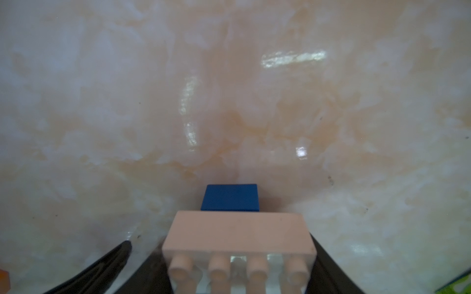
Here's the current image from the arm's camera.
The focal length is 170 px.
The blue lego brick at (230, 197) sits one inch from the gripper's fingertips.
